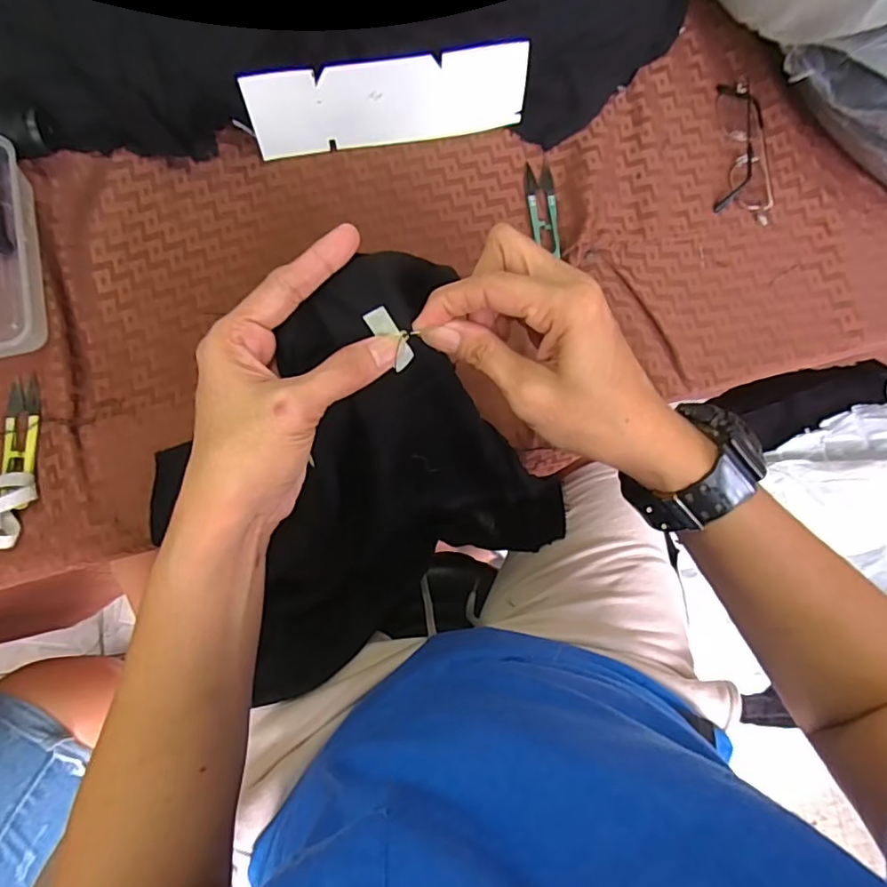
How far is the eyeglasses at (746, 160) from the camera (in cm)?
49.9
